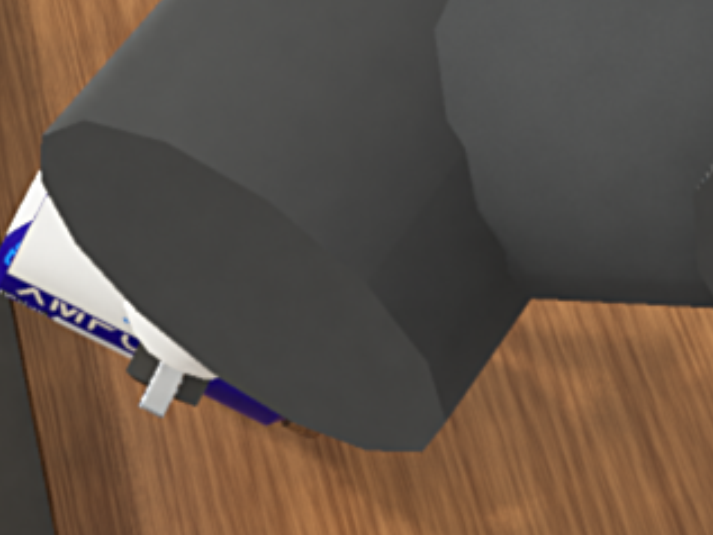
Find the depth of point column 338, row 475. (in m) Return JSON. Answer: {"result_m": 0.775}
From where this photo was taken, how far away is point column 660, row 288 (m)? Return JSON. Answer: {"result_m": 0.361}
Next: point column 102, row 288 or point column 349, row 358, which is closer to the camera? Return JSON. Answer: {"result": "point column 349, row 358"}
